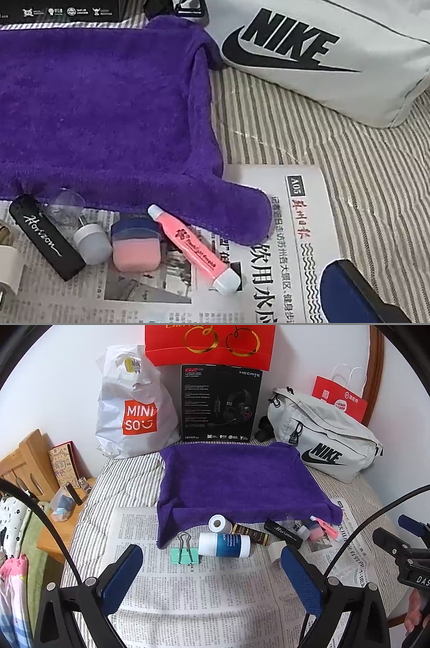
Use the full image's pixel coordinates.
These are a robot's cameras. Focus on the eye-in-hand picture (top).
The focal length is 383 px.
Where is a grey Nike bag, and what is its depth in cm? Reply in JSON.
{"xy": [330, 7], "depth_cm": 32.0}
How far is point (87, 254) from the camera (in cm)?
25.8
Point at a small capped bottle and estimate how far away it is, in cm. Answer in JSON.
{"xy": [89, 240], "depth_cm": 25.8}
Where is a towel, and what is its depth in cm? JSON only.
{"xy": [50, 113], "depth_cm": 36.7}
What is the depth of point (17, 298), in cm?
24.6
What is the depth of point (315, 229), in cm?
27.9
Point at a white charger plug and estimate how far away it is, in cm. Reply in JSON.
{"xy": [3, 265], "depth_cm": 23.7}
